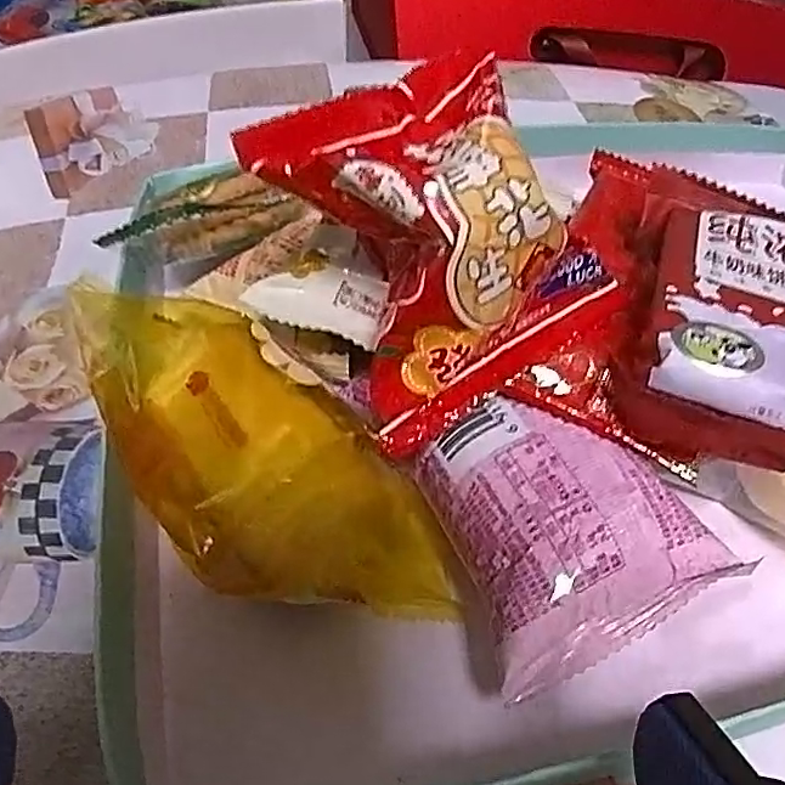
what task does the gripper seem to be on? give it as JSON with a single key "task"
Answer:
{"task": "picking or sorting wrapped snacks in a tray"}
i wonder if the yellow bag at pixel [269, 470] is wider than 2.9 in
(yes/no)
Answer:
no
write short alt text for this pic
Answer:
Wrapped snacks piled in a green-rimmed tray on a patterned tabletop.
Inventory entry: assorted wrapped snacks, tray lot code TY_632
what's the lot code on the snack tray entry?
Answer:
The lot code is TY_632.
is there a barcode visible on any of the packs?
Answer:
Yes, there is.
